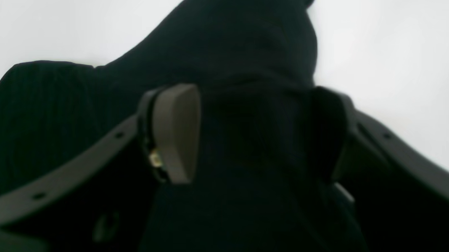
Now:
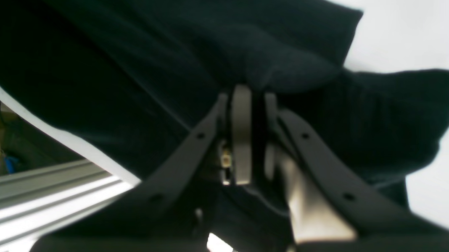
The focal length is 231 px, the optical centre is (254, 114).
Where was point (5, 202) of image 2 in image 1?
out of view
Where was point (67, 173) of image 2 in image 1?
out of view
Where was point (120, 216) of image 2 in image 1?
on the gripper
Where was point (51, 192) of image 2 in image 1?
out of view
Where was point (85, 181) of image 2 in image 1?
out of view
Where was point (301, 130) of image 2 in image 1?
on the gripper
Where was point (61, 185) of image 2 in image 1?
out of view
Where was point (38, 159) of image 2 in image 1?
out of view
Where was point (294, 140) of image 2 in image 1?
on the gripper
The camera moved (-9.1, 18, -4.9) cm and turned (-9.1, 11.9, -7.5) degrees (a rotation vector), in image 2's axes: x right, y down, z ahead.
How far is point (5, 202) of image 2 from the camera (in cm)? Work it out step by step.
In image 1: out of view, so can't triangulate
Estimated depth: about 23.0 cm
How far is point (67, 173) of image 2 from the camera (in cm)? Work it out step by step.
In image 1: out of view, so can't triangulate
Estimated depth: about 30.3 cm
